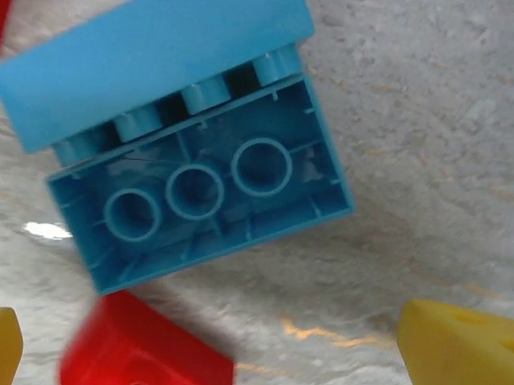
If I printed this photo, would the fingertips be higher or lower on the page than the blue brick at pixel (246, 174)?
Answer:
lower
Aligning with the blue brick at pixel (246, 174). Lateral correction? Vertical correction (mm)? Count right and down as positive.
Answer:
9, -33
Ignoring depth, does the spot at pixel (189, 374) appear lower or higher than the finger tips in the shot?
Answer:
lower
